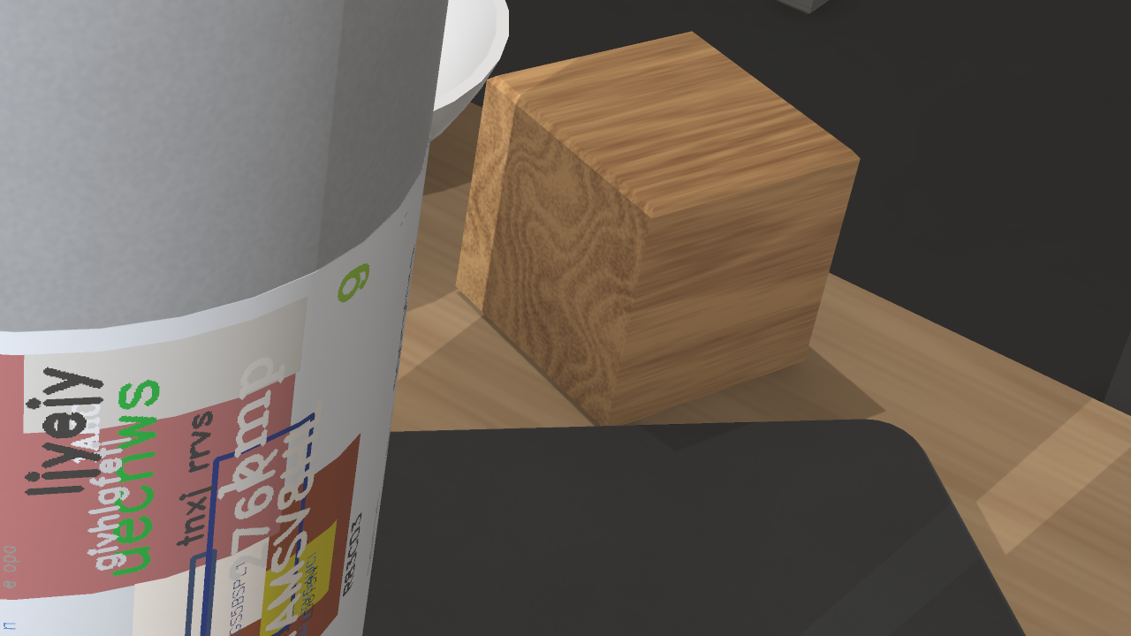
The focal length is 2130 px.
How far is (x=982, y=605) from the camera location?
40.8 cm

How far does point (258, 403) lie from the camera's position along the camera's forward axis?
0.700 feet

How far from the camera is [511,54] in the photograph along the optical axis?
2465 mm

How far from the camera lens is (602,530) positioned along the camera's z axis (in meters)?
0.409

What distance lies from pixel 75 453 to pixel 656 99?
26.0 centimetres

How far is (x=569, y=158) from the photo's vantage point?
431 mm

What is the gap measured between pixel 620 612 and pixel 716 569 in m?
0.024

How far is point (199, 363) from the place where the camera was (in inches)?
8.07

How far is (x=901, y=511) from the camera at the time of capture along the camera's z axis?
42.7cm

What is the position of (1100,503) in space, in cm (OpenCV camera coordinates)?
(11.4, 4.0, 45.3)

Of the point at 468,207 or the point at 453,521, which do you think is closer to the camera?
the point at 453,521

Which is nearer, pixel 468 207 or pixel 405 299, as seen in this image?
pixel 405 299

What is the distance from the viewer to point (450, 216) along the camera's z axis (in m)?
0.503

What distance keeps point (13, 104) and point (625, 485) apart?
0.828 feet

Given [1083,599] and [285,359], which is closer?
[285,359]

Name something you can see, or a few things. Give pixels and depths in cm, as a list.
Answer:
- cube [651,223]: 41.5 cm

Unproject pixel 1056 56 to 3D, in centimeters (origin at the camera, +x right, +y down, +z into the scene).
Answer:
(61.6, -32.8, 267.6)

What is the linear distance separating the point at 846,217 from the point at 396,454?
1905mm
